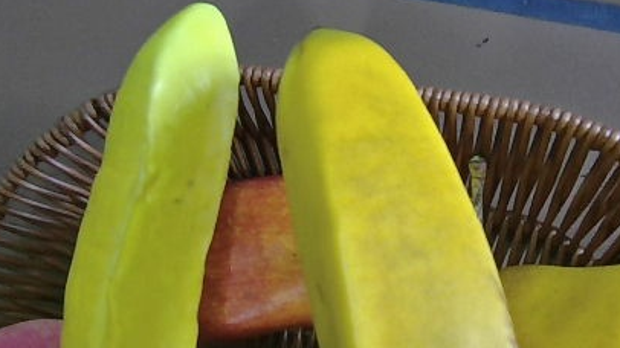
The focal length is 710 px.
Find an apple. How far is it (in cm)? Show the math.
Location: (252, 295)
Endpoints: (234, 183), (257, 335)
Span in pixels = √((257 − 234)² + (335 − 183)²) = 154 px
Physical span ≈ 5.1 cm
Distance = focal length × physical span ÷ span in pixels = 710 × 5.1 ÷ 154 = 23.5 cm
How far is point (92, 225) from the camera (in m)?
0.20
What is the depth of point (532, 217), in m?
0.26
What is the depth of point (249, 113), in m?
0.26
